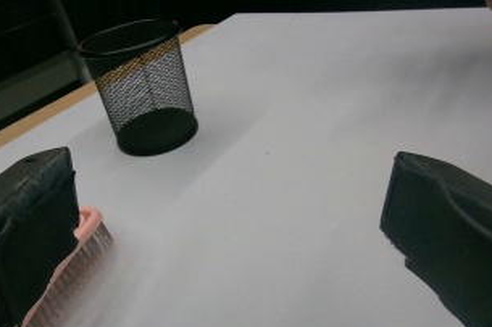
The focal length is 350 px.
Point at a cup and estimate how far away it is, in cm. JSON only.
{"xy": [133, 55], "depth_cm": 27.0}
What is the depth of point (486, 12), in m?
0.473
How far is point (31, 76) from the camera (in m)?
1.701
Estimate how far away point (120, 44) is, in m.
0.326
